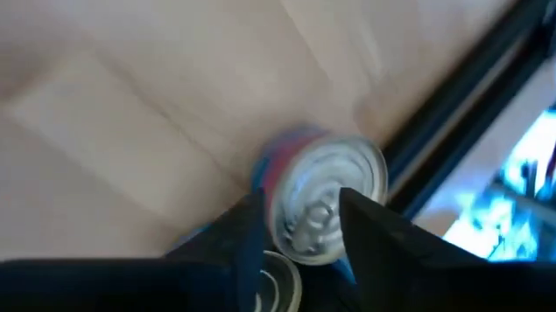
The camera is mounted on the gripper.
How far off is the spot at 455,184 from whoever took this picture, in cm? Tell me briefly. About 31.8 cm.
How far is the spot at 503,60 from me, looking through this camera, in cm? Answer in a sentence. Its depth is about 29.6 cm.
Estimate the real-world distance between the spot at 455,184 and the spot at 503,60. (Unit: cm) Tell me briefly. About 13.9 cm apart.
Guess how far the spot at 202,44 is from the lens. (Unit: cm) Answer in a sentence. Its depth is about 16.2 cm.
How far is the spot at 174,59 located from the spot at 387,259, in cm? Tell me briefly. Just about 14.5 cm.
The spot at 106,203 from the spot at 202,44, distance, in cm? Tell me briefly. Looks like 10.7 cm.
